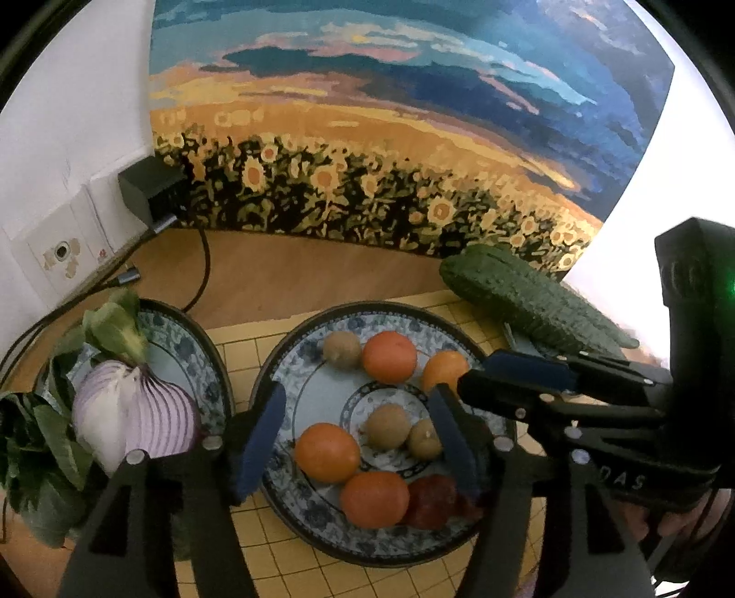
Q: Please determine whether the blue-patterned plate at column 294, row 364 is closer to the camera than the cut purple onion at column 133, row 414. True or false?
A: false
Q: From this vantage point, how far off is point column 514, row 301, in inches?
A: It's 7.8 in away.
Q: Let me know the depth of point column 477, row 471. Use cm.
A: About 6.6 cm from the camera.
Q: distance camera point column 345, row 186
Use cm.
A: The camera is 22.7 cm from point column 345, row 186.
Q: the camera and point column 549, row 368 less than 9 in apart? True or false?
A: true
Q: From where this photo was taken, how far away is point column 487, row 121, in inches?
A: 6.7 in from the camera.
